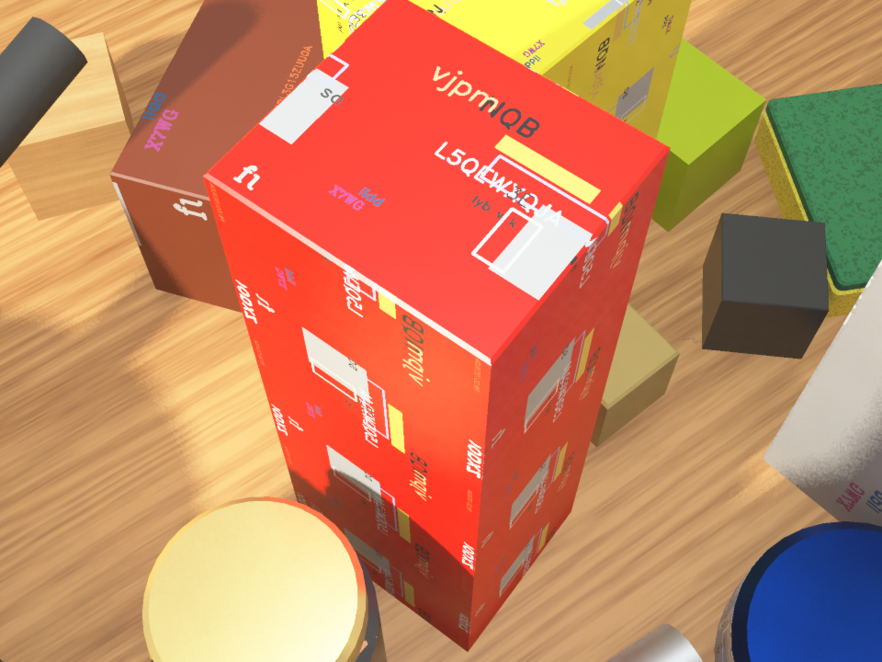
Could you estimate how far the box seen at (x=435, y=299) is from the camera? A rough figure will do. 227 mm from the camera.
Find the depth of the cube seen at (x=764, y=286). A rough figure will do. 433 mm or so.
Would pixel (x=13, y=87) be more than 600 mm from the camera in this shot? Nope.
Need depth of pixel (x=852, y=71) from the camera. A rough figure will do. I'd estimate 531 mm.
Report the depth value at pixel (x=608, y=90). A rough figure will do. I'd estimate 356 mm.
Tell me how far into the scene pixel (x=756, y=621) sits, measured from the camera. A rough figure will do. 377 mm or so.
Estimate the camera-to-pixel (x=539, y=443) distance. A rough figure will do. Somewhere near 305 mm.
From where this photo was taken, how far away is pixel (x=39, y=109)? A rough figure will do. Its depth is about 380 mm.
